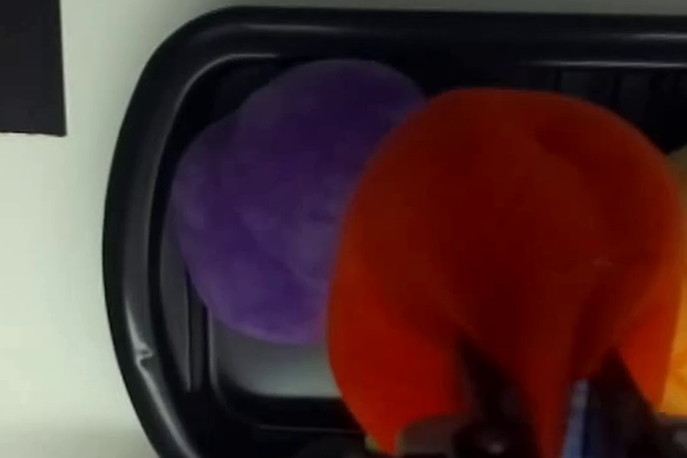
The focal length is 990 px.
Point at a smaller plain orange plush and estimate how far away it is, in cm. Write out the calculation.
Position in the image: (512, 223)
Opposite edges: (338, 257), (678, 297)
Size in the image = √((678 - 338)² + (297 - 257)²) = 342 px
True size ≈ 5.6 cm
Distance = focal length · true size / size in the image = 990 · 5.6 / 342 = 16.2 cm
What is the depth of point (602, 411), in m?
0.141
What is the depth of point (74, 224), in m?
0.323
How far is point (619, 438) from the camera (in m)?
0.135
